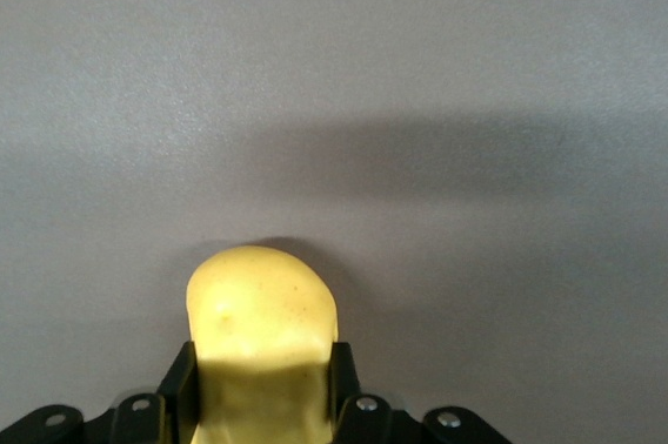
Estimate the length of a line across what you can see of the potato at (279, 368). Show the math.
Real span ≈ 4.1 cm
Opposite edges: (198, 368), (328, 368)
Apparent span = 328 - 198 = 130 px
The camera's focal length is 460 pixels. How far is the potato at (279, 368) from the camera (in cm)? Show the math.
Depth = focal length × real span / apparent span = 460 × 4.1 / 130 = 14.5 cm
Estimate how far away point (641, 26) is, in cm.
15.6
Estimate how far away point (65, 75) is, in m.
0.172
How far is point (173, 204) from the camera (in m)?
0.178
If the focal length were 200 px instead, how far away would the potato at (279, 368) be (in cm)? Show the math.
Depth = focal length × real span / apparent span = 200 × 4.1 / 130 = 6.3 cm
